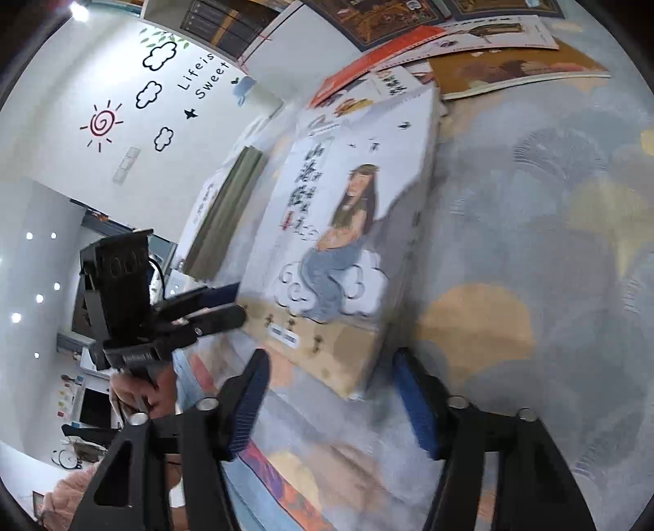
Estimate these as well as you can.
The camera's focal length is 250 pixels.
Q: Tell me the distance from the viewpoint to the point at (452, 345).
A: 10 cm
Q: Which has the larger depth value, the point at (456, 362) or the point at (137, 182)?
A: the point at (137, 182)
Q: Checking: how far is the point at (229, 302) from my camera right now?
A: 24 cm
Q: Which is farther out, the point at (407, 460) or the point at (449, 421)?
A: the point at (407, 460)
